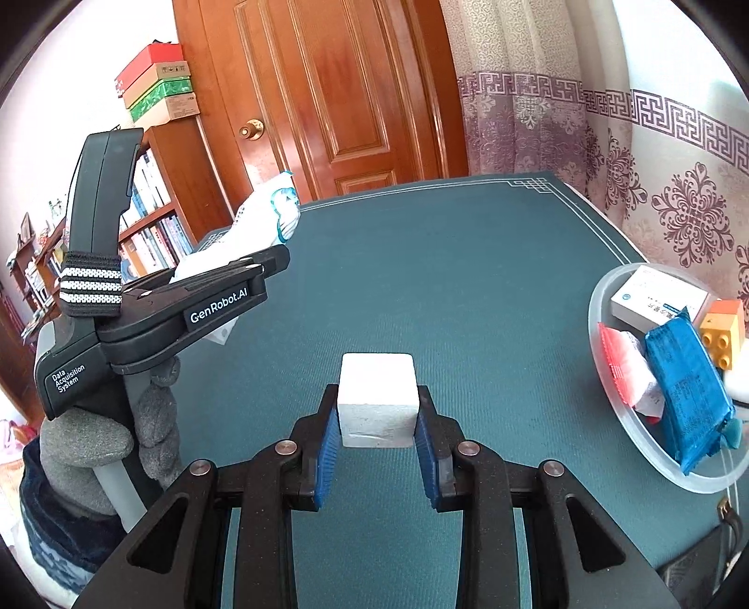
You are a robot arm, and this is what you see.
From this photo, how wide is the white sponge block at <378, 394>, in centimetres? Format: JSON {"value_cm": 2.9}
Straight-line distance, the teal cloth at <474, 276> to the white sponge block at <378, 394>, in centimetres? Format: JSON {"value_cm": 22.1}
